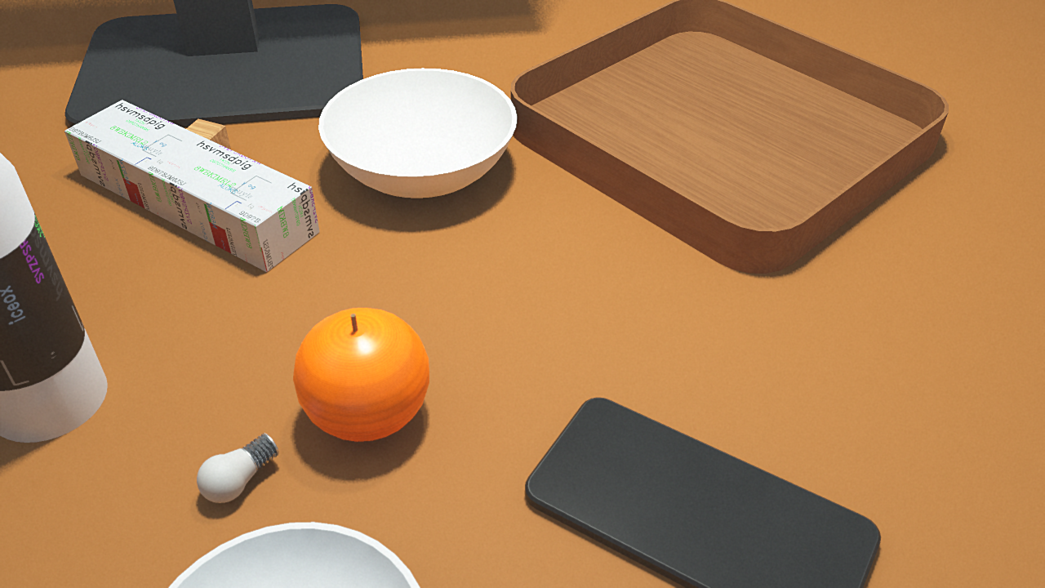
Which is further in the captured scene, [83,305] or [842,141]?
[842,141]

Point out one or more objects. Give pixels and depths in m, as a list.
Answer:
- tray (728, 128): 0.698 m
- monitor (221, 62): 0.748 m

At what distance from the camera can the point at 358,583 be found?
410mm

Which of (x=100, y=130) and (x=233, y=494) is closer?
(x=233, y=494)

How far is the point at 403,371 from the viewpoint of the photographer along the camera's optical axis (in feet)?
1.491

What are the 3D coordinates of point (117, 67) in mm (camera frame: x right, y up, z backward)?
(-319, 178, -741)

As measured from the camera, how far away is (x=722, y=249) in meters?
0.583

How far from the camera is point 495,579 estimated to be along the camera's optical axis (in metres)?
0.429

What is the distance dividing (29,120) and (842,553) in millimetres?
633

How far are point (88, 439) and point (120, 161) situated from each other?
0.669ft

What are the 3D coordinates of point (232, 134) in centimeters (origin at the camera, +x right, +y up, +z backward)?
(-21.3, 11.7, -69.2)

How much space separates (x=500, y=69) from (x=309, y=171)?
0.194 meters

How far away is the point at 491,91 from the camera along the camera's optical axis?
663 mm

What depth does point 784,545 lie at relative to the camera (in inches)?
17.10

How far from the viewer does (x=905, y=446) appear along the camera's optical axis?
0.487m

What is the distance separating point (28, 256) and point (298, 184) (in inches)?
7.32

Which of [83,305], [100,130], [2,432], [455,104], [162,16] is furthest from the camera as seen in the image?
[162,16]

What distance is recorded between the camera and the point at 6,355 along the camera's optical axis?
1.451 feet
